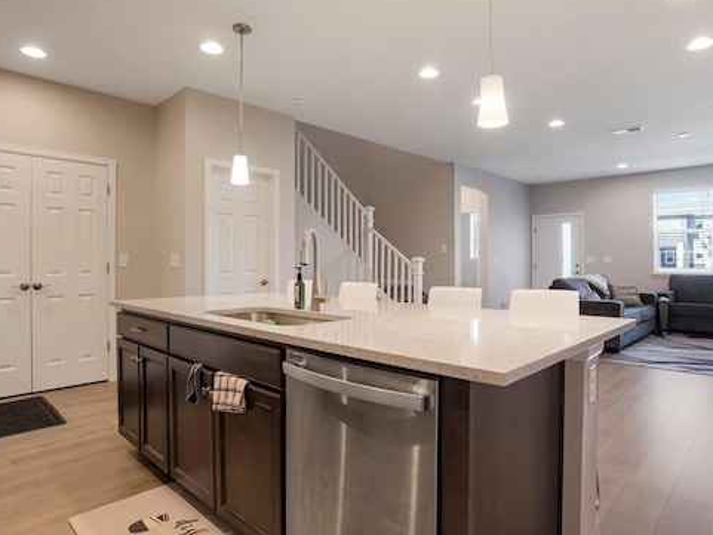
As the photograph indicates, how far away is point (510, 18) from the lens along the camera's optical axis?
9.28ft

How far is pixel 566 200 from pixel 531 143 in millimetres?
3422

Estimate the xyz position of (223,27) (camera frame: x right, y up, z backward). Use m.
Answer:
(-0.88, 1.59, -3.00)

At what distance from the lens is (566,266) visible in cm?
894

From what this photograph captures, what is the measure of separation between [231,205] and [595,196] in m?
7.00

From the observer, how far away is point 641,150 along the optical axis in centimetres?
632

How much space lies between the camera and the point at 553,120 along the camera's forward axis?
4961 mm

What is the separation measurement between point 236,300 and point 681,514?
8.04 feet

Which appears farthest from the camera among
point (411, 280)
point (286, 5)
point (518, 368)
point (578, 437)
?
point (411, 280)

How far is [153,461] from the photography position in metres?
2.37

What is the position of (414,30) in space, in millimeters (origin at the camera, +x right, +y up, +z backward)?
(388, 1591, -3015)

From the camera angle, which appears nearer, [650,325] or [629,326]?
[629,326]

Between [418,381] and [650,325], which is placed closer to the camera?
[418,381]

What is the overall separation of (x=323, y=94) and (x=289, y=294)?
2.26 m

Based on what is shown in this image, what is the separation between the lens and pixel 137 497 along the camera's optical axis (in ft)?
7.34

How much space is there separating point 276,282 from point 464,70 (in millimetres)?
2672

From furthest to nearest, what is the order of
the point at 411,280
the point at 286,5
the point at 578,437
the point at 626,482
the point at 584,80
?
the point at 411,280, the point at 584,80, the point at 286,5, the point at 626,482, the point at 578,437

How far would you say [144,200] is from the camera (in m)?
4.53

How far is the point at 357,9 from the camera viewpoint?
2.77m

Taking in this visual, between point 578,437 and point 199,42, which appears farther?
point 199,42

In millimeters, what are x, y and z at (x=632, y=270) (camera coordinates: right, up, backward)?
(4926, -48, -8070)

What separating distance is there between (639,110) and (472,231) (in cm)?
519

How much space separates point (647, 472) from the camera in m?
2.43
